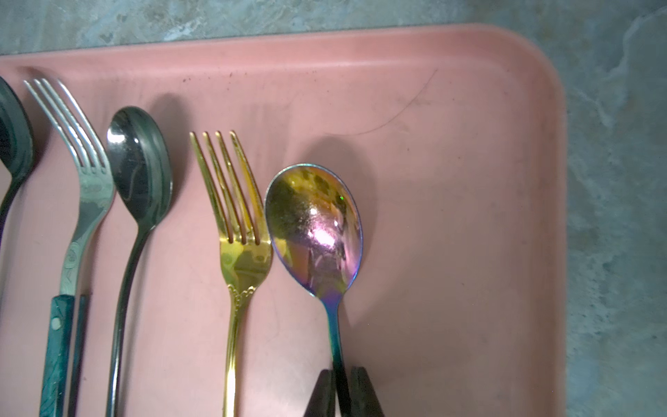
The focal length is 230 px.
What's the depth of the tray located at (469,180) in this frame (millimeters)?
89 mm
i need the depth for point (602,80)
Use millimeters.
80 mm
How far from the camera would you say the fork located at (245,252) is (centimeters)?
10.4 cm
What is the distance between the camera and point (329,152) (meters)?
0.099 m
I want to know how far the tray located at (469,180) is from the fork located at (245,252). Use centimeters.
9.7 cm
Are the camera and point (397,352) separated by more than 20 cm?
No
